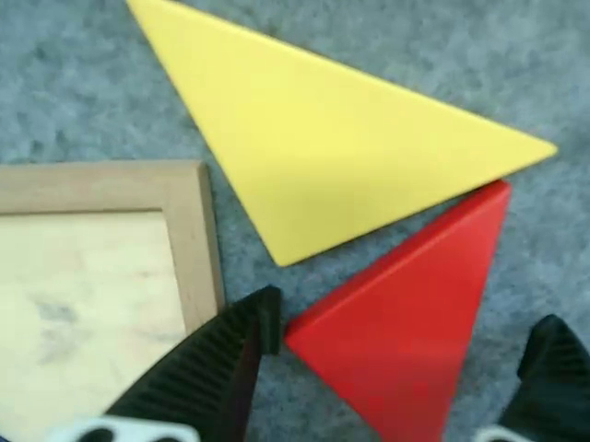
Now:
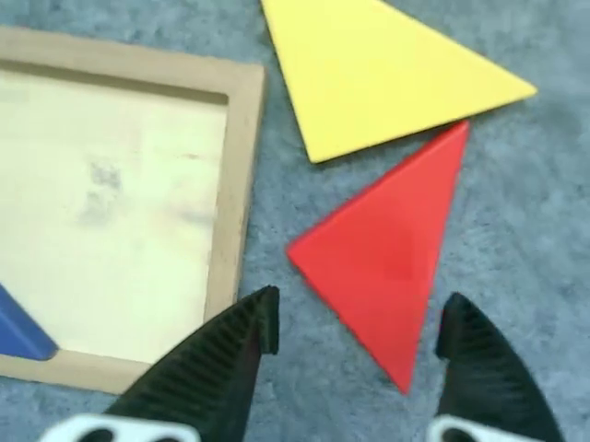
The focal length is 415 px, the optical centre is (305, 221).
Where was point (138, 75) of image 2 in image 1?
[49, 208]
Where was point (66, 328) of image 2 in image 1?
out of view
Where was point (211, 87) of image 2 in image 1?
[138, 205]
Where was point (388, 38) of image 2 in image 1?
[345, 103]
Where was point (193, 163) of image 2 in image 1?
[146, 281]
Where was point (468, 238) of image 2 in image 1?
[494, 304]
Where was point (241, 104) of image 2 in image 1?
[179, 218]
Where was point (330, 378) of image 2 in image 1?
out of view
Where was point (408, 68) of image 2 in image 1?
[379, 136]
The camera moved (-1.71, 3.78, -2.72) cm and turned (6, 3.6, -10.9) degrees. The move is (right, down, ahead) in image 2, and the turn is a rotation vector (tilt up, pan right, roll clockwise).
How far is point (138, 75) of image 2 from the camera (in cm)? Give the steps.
Match in image 1: (49, 208)
Lens distortion: small
Without the rotation = (49, 208) rotated by (-6, -3.6, 10.9) degrees = (16, 199)
Parallax in y = 199 - 75 = 124 px
Pixels from centre = 199 - 221 = -22 px
Depth = (focal length * move down - pixels from centre * move ahead) / parallax = (415 * 3.78 - (-22) * (-2.72)) / 124 = (1568.7 - 59.84) / 124 = 1508.86 / 124 = 12.2 cm
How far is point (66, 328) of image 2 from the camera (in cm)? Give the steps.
Match in image 1: out of view, so can't triangulate
Depth by eye: about 15.4 cm
